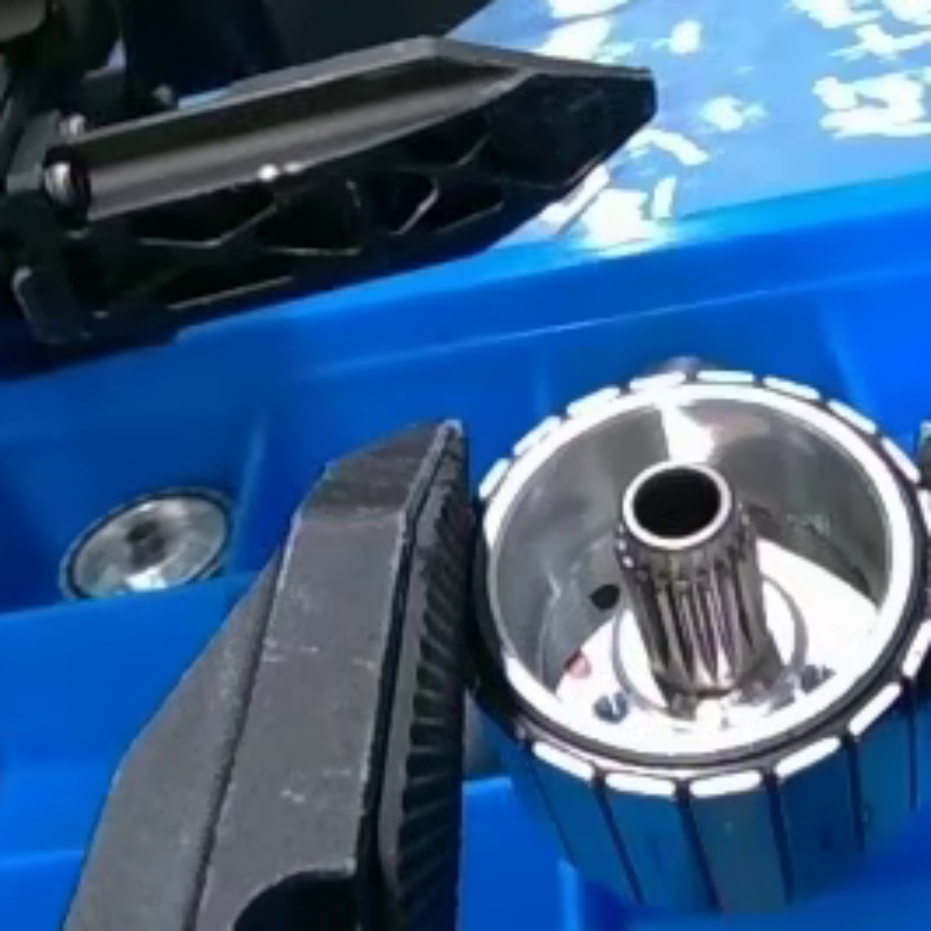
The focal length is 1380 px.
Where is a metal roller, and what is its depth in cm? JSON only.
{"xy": [705, 621], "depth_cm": 8.9}
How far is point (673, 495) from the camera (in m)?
0.095
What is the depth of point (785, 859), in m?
0.088
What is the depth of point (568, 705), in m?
0.090
